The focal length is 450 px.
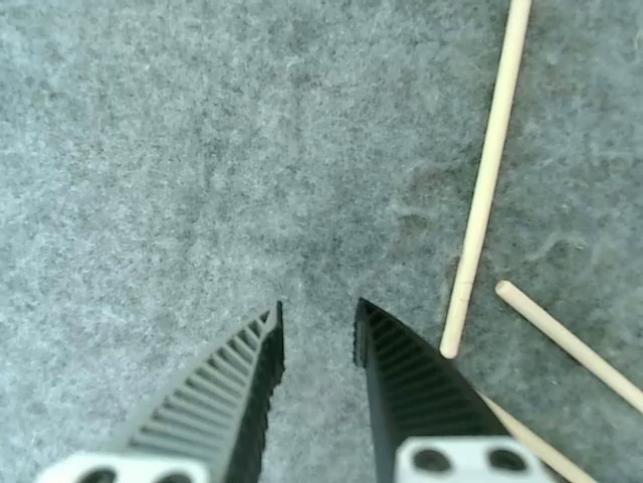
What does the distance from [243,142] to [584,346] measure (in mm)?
131

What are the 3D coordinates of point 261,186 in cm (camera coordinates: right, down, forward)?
(-1.8, -1.8, 14.4)

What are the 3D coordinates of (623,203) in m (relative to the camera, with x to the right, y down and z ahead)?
(0.099, -0.013, 0.149)

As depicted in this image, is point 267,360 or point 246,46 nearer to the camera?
point 267,360

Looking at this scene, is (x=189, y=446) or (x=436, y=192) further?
(x=436, y=192)

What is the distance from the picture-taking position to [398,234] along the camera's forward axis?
14.7 cm

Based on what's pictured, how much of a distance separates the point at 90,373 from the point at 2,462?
4.5 cm

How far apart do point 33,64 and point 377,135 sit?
0.106 m

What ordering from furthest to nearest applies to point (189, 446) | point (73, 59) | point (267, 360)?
point (73, 59) → point (267, 360) → point (189, 446)

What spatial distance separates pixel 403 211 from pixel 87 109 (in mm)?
103

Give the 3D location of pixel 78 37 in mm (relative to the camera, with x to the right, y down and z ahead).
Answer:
(-72, -61, 136)

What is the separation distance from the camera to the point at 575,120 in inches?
5.71

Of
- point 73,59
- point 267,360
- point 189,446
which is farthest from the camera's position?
point 73,59

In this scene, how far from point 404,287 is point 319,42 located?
0.081 m

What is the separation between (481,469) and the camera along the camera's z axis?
0.071 metres

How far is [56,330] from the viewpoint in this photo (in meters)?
0.148

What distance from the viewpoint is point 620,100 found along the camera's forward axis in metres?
0.145

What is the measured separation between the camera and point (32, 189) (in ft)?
0.465

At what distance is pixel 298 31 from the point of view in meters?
0.137

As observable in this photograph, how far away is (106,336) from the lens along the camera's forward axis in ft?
0.486

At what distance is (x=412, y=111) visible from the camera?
0.142 m

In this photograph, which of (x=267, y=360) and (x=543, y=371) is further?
(x=543, y=371)

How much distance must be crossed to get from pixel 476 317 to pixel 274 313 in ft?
0.235
